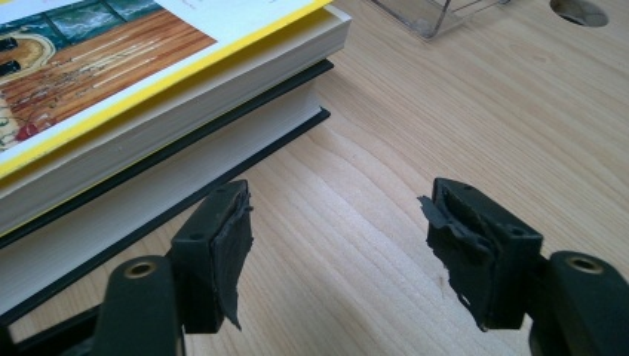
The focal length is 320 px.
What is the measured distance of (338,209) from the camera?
0.525ft

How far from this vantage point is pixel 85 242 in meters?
0.13

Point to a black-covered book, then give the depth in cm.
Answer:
[149,195], 13.9 cm

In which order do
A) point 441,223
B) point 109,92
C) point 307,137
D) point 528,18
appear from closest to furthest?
point 441,223 < point 109,92 < point 307,137 < point 528,18

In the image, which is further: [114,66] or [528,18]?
[528,18]

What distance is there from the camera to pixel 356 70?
0.22 m

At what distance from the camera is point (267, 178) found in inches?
6.59

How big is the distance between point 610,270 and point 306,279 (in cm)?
10.2

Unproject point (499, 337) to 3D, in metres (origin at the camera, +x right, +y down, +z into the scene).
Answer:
(0.077, 0.066, 0.132)

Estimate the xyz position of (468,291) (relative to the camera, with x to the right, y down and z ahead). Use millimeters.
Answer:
(38, 28, 79)

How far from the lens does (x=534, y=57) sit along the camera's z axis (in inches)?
9.59

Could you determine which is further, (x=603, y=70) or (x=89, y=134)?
(x=603, y=70)

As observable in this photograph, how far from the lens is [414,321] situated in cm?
13.4

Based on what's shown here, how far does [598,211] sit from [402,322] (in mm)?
127

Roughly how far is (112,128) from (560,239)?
203 mm

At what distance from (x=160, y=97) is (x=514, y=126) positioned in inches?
7.83

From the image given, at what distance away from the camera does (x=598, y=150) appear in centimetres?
19.4

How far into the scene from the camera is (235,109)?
0.14m
